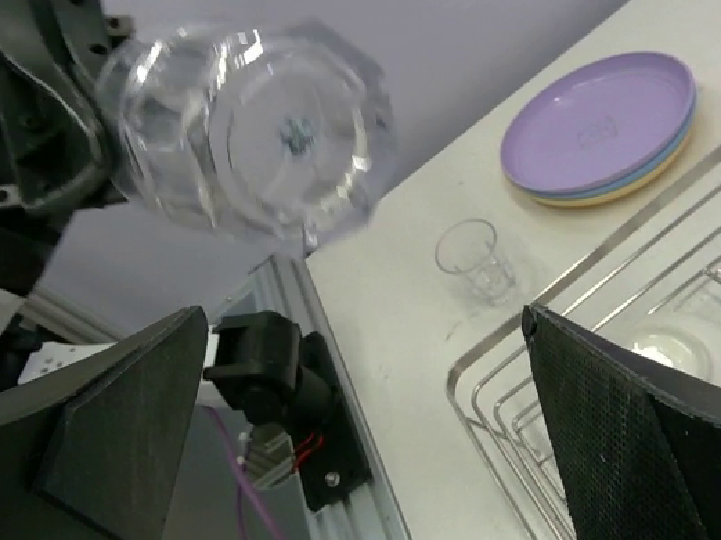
How far is the white bowl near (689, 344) in front of your fingers, counting only the direction they point? Give it in cm.
8.0 cm
How far sideways must you move the gripper to be aligned with the white bowl? Give it in cm.
right 19.9 cm
